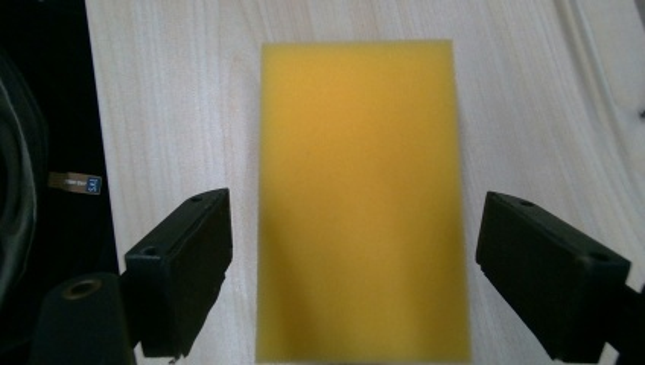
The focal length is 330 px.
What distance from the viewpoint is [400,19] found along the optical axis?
156 millimetres

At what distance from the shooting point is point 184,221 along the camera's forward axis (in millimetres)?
76

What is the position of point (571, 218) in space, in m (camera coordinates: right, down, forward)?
(0.107, 0.016, 0.141)

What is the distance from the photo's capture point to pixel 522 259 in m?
0.081

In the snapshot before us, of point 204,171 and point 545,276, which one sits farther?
point 204,171

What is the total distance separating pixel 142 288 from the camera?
0.203ft

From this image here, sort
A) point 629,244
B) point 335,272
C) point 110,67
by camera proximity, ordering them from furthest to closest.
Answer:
1. point 110,67
2. point 629,244
3. point 335,272

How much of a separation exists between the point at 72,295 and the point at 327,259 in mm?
70

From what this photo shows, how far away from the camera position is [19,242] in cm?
21.0

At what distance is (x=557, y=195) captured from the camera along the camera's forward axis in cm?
14.2

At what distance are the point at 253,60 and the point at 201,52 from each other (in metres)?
0.026

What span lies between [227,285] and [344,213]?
0.225 feet

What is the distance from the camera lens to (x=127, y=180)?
15.2 cm

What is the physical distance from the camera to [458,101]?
5.89 inches

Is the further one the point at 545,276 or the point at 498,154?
the point at 498,154

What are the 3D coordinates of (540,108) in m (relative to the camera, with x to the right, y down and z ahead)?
(0.098, -0.033, 0.147)

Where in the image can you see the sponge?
[361,189]

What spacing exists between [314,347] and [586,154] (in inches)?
5.53
